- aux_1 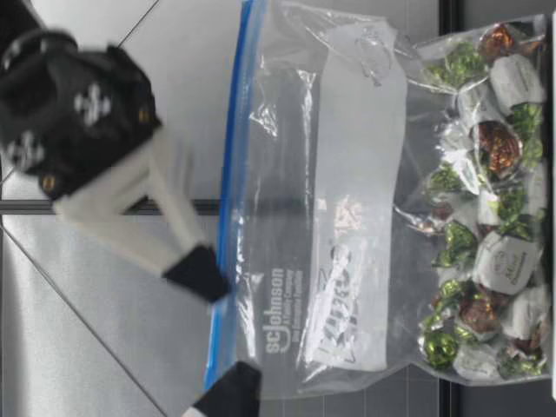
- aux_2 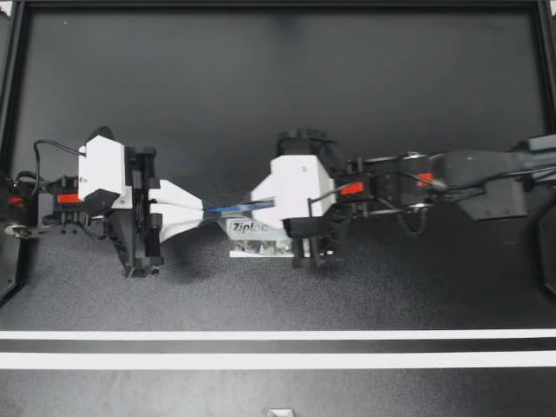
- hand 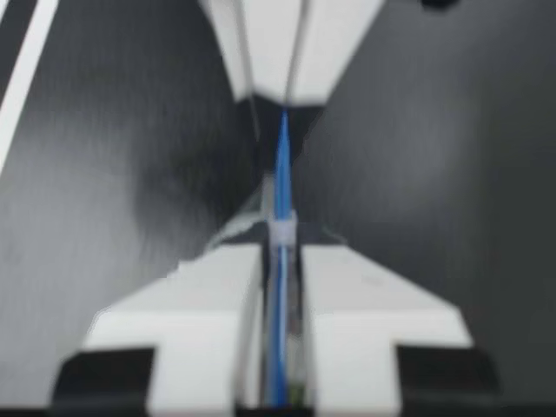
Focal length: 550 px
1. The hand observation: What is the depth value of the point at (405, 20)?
40.7 centimetres
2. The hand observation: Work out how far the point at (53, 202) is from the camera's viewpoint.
31.0 centimetres
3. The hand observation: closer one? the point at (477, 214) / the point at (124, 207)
the point at (124, 207)
